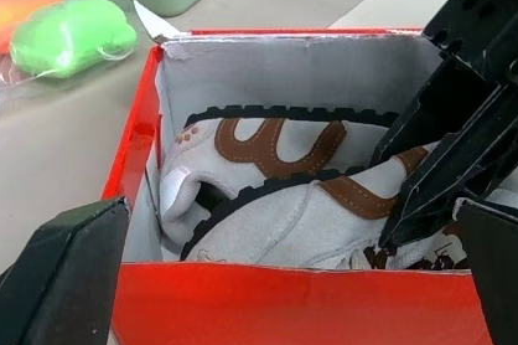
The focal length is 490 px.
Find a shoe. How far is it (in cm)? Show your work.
Location: (236, 147)
Endpoints: (160, 191), (350, 109)
Apparent size = sqrt((350 - 160)^2 + (191 - 109)^2) = 207 px
Real size ≈ 9.7 cm
Distance from the camera = focal length * real size / apparent size = 490 * 9.7 / 207 = 23.0 cm
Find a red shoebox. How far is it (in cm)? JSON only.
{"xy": [181, 341], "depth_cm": 18.2}
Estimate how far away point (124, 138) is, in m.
0.187
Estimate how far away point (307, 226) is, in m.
0.185
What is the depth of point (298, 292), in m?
0.149
